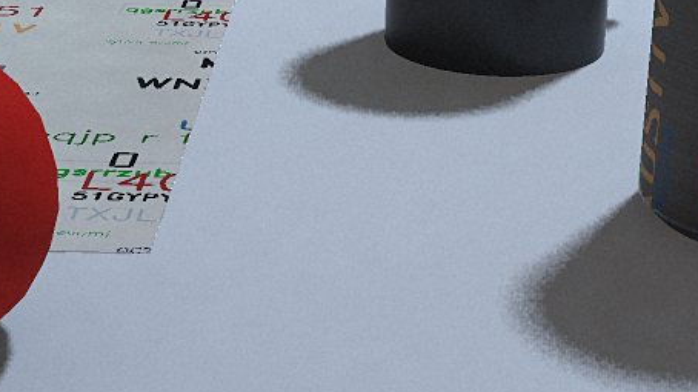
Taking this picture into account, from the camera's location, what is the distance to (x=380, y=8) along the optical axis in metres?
0.558

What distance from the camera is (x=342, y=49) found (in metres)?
0.511

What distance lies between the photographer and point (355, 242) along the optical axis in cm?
36.9

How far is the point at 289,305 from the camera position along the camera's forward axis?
1.107 feet
